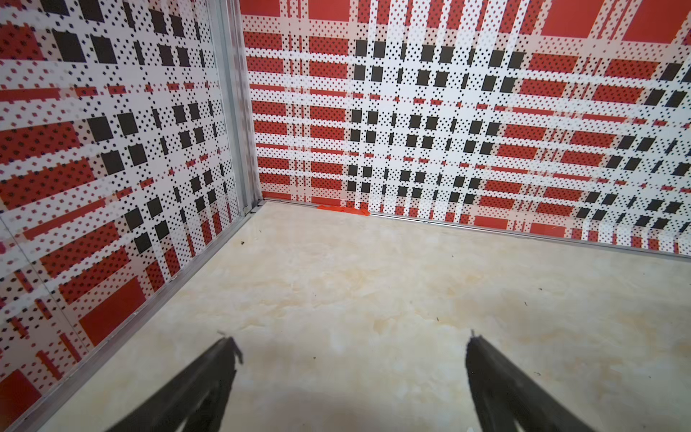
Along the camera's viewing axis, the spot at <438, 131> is 46.1 cm out.
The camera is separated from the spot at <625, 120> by 41.2 cm.
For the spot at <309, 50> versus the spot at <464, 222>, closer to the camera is the spot at <309, 50>.
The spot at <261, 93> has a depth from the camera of 46.1 cm.
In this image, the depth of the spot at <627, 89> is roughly 39.2 cm.
